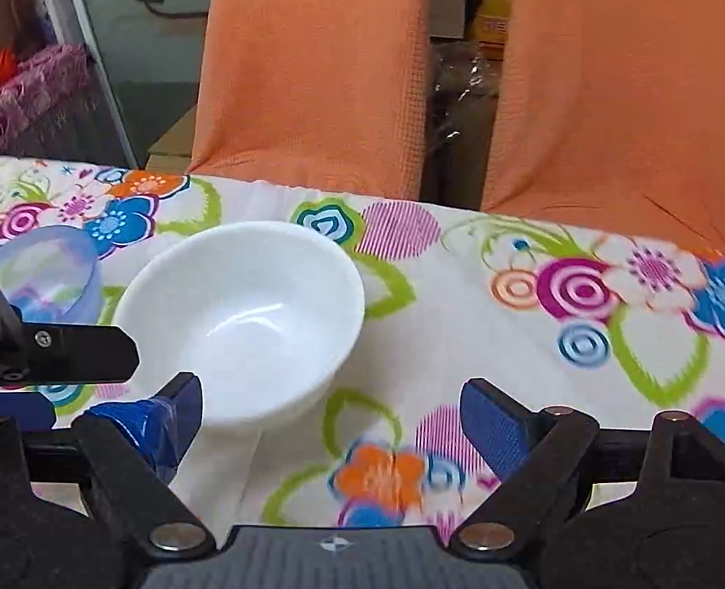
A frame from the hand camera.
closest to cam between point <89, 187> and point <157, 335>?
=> point <157, 335>
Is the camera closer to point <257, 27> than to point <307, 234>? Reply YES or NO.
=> NO
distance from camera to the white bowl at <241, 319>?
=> 28.0 cm
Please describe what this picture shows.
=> The picture shows a white bowl and a translucent blue vessel on a floral-patterned tablecloth, with orange-covered chairs behind the table and dark gripper jaws in the foreground.
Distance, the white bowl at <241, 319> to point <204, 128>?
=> 63.3 cm
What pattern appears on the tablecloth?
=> The tablecloth has a colourful pattern of flowers, leaves and circles on a white background.
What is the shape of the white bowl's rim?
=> The rim of the white bowl is round.
